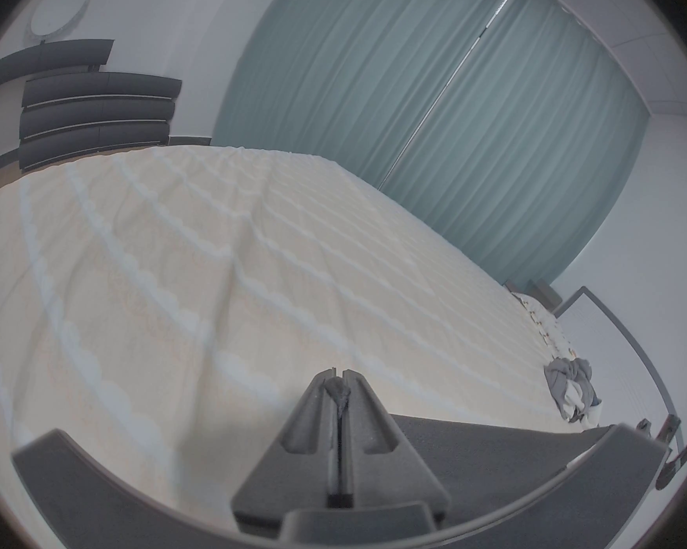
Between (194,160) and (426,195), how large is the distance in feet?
4.416

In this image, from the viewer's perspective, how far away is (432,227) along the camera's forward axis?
137.3cm

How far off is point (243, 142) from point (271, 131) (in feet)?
1.069

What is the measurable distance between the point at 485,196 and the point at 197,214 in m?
1.579

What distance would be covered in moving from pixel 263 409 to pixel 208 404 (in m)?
0.037

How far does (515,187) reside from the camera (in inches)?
42.53

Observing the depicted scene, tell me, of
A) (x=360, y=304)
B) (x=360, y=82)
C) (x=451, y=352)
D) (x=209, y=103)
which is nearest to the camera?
(x=360, y=304)

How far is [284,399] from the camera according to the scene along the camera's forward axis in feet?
0.425

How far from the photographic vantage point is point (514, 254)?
4.286 ft

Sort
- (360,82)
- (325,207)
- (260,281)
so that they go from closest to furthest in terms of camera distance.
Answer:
(260,281), (325,207), (360,82)

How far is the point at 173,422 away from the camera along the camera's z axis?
0.259 feet

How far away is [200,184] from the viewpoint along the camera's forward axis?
0.853 feet

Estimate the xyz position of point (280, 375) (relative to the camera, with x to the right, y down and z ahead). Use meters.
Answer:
(-0.047, 0.077, 0.141)

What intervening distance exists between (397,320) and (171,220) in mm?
312

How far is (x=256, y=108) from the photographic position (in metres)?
1.293

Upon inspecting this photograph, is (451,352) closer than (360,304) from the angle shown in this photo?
No

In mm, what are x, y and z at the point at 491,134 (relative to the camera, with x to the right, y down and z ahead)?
(968, -895, 974)

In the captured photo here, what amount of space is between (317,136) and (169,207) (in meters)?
1.435

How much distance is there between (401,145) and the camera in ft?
3.889

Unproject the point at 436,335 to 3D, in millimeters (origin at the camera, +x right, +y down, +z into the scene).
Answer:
(146, 96, 299)

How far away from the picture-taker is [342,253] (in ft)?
1.087

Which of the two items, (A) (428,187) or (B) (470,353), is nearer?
(B) (470,353)

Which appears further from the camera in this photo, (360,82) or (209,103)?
(209,103)
